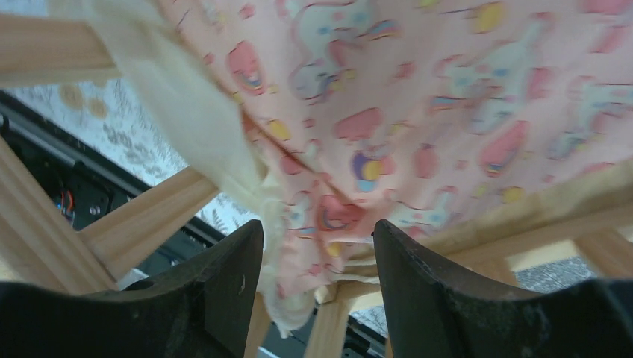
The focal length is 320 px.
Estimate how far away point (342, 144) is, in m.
0.191
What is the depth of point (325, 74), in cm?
17.1
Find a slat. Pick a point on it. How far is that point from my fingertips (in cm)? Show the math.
Where the fingertips would meet: pixel (317, 222), depth: about 14.9 cm
Slat: pixel (124, 236), depth: about 14.4 cm
Ahead = object depth - fingertip depth = 14.4 - 14.9 = -0.5 cm
Right of the fingertips: about -8.7 cm
Down from the fingertips: about 0.6 cm
Straight-line distance = sqrt(ahead^2 + right^2 + down^2) = sqrt((-0.5)^2 + (-8.7)^2 + 0.6^2) = 8.7 cm
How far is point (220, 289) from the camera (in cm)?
8.6
